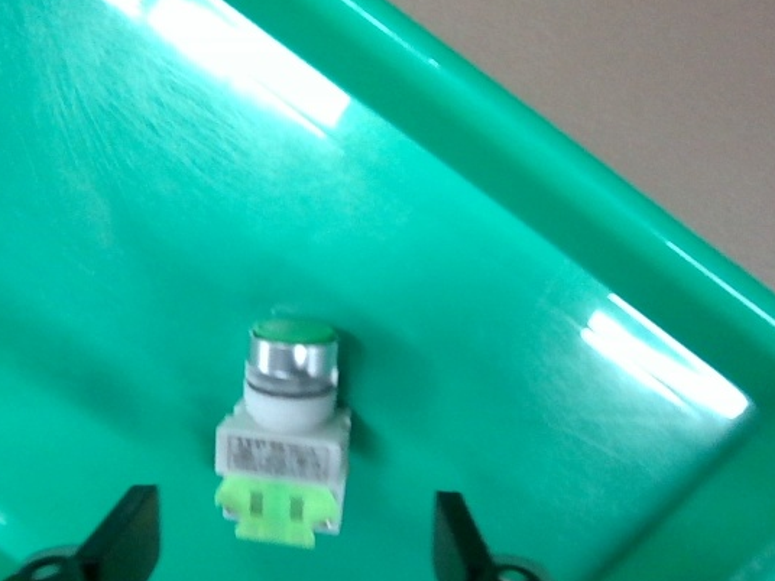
distance from fingertips to the green tray @ (83, 185) (centimeters): 12.5
